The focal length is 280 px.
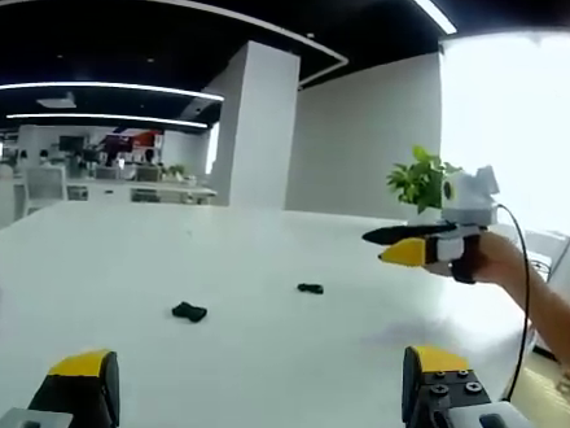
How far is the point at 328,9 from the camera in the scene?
7.614 feet

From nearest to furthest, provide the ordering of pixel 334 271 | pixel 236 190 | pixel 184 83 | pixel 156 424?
pixel 156 424 → pixel 334 271 → pixel 236 190 → pixel 184 83

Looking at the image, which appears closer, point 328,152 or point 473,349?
point 473,349

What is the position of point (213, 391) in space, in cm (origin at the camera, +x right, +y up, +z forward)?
(-4.5, -11.7, 15.0)

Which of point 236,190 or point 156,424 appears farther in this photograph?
point 236,190

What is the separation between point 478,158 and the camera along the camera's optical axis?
2.023 meters

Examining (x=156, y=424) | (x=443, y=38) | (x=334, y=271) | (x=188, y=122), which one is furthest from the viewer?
(x=188, y=122)

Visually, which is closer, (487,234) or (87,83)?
(487,234)

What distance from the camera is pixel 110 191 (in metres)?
2.097

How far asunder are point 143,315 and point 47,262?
0.692 feet

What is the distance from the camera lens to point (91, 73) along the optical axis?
137.51 inches

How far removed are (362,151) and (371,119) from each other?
41.4 centimetres

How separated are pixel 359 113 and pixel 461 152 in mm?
1532

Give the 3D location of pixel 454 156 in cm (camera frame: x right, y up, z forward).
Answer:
(164.1, 55.9, 224.3)

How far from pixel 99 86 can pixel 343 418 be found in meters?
5.761

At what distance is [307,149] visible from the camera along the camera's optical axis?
4274mm

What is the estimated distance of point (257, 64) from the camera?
3382 millimetres

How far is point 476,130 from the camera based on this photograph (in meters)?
2.016

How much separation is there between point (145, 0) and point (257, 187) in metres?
2.895

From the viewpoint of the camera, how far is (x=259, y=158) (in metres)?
3.712

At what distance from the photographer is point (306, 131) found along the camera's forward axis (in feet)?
14.211

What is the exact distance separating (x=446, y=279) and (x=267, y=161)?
3.449 m

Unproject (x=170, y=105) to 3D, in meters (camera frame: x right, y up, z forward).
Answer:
(-2.389, 2.353, 5.185)
